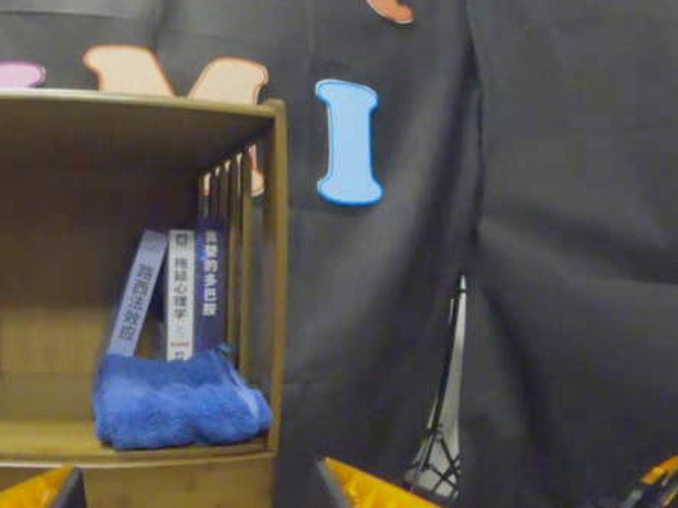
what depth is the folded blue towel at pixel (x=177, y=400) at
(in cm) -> 43.3 centimetres
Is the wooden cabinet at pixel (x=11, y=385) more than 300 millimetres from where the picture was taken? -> Yes
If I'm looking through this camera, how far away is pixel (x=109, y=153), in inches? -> 24.7 inches
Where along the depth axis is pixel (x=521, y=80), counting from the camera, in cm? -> 114.0 centimetres
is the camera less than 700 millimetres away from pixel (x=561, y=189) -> No
